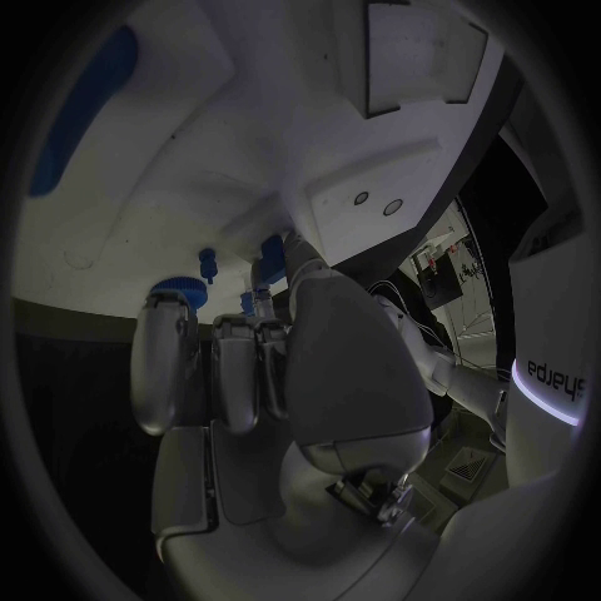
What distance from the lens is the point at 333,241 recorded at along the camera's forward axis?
17.4cm

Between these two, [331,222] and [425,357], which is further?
[425,357]

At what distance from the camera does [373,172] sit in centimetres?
9.8

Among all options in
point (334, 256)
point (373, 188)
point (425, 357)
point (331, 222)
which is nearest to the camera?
point (373, 188)

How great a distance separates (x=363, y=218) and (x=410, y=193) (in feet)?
0.174

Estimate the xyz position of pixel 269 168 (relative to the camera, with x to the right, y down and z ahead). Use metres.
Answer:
(-0.015, -0.059, 0.082)

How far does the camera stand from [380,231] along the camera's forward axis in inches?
7.54

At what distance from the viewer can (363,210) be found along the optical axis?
138 millimetres

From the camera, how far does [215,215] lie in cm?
9.6

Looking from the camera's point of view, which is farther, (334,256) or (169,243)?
(334,256)

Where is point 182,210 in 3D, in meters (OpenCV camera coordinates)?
(-0.067, -0.042, 0.080)

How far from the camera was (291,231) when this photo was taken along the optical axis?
0.416 feet

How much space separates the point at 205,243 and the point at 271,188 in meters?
0.060

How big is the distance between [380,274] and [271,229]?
1.447 ft

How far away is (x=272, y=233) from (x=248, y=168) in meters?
0.050

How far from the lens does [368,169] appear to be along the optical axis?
9.6 cm

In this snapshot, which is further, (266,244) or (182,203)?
(266,244)

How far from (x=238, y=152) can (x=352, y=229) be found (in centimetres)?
13.2

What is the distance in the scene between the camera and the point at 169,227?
8.4 centimetres

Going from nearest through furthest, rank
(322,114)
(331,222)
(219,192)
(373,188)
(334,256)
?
(322,114), (219,192), (373,188), (331,222), (334,256)

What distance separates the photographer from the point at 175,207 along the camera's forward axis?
0.248 ft

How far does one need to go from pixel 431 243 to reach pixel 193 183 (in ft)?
5.117

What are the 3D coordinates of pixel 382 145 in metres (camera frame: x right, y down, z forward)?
(0.055, -0.078, 0.081)
